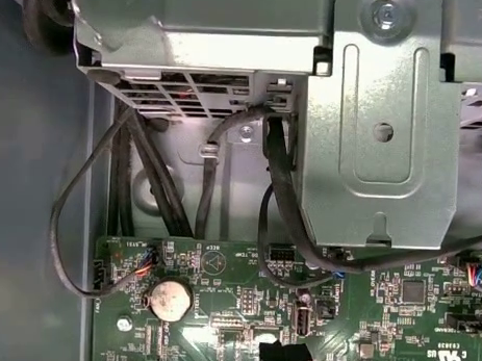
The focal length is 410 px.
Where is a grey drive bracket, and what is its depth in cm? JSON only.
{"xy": [377, 179], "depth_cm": 12.7}
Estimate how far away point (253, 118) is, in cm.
17.9
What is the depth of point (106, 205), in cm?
22.0
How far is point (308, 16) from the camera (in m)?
0.127
